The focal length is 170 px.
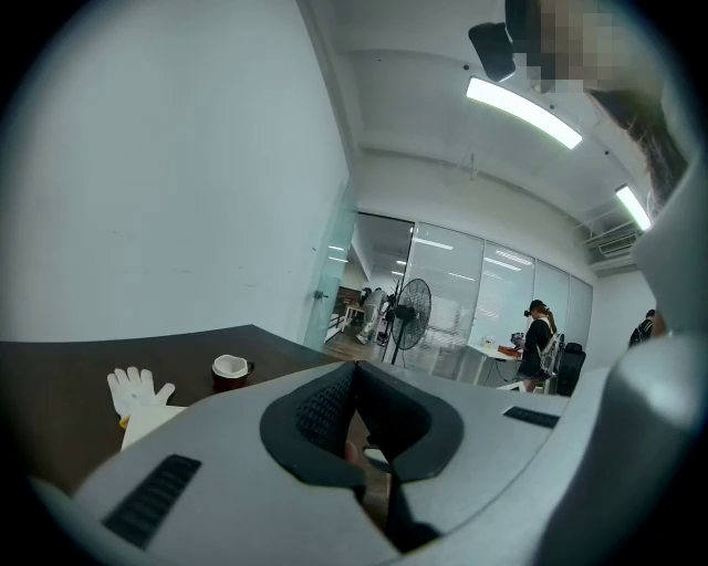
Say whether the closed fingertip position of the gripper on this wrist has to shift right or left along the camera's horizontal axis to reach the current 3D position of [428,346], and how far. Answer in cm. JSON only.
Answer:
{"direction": "right", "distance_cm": 112.5}

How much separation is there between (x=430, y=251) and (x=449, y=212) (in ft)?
2.536

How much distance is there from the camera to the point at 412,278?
2474 millimetres

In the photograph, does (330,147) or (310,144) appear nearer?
(310,144)

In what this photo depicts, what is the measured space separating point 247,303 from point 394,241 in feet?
9.535

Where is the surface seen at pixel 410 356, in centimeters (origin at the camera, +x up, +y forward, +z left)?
(-115.0, 240.2, -86.0)

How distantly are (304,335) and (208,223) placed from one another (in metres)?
1.561

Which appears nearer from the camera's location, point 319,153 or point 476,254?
point 319,153

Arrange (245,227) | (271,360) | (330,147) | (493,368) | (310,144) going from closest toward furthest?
(271,360), (245,227), (310,144), (330,147), (493,368)

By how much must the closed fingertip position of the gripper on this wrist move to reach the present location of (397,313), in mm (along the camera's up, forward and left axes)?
(-318, 1857, -501)

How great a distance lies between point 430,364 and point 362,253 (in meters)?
2.487

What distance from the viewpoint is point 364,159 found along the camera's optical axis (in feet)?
8.837

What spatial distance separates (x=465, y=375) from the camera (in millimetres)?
2148

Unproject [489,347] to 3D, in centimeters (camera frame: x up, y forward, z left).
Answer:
(-97.4, 201.1, -200.5)

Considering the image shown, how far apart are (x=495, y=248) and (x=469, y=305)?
1103 millimetres

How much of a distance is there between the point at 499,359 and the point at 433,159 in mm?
3259

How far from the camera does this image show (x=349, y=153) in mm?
2238

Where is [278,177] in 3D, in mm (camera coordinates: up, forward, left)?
(626, 838, 458)

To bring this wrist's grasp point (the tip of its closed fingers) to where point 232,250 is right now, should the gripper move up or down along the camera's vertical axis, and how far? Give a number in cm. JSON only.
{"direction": "up", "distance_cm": 21.2}

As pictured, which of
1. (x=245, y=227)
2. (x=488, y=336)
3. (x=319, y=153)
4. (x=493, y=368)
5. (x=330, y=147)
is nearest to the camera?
(x=245, y=227)

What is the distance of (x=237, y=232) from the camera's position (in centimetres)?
69.5

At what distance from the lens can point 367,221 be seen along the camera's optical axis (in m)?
2.957

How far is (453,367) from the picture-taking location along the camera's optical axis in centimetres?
228.3

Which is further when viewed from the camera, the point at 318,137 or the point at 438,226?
the point at 438,226

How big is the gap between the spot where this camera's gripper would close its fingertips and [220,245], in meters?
0.829

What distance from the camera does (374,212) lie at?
261.2cm

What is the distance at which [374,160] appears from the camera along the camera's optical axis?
2.667 metres
